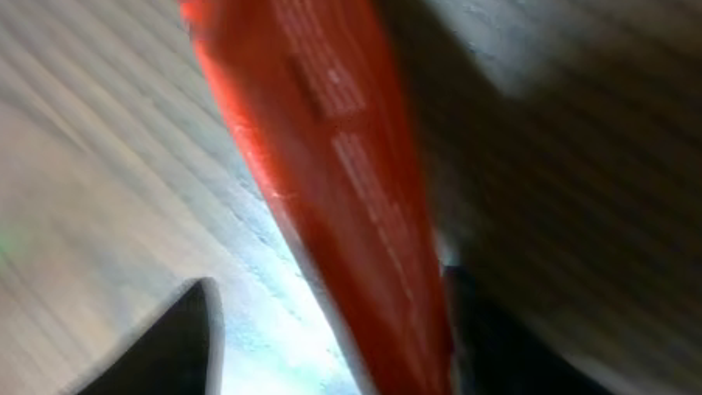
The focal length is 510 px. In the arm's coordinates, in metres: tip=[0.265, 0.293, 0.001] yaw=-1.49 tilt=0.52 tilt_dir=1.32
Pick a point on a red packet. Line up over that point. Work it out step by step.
Red packet: pixel (292, 53)
Where the gripper would land: (352, 280)
Error right in the image ≈ 0.001 m
Error up in the image ≈ 0.050 m
Image right, in the arm's axes = (cos(yaw), sin(yaw)) = (cos(-1.49), sin(-1.49)) = (0.081, -0.997)
Image up, in the arm's axes = (-sin(yaw), cos(yaw)) = (0.997, 0.081)
Move = error right · image right + error up · image up = 0.001 · (0.081, -0.997) + 0.050 · (0.997, 0.081) = (0.050, 0.003) m
Goal = tip + move = (0.265, 0.293) + (0.050, 0.003) = (0.315, 0.296) m
Distance to move = √(0.050² + 0.003²) = 0.050 m
Already lined up (within 0.02 m)? 0.050 ≥ 0.02, so no
